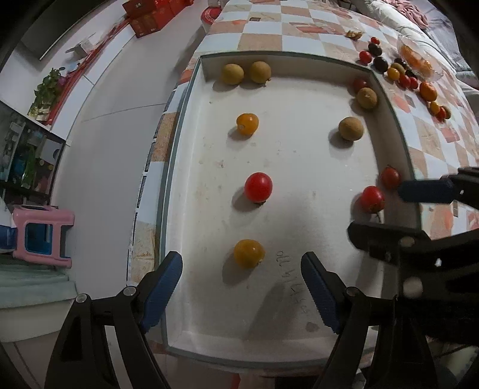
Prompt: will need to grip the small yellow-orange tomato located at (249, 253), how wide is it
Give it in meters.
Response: Roughly 0.022 meters.

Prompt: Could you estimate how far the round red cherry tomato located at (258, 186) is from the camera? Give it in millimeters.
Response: Roughly 133 millimeters.

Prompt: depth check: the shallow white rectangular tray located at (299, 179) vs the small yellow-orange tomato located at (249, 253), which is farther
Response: The shallow white rectangular tray.

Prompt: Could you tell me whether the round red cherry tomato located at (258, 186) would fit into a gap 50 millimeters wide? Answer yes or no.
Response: Yes.

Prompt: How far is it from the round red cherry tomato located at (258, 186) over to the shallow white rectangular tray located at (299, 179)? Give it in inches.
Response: Roughly 1.7 inches.

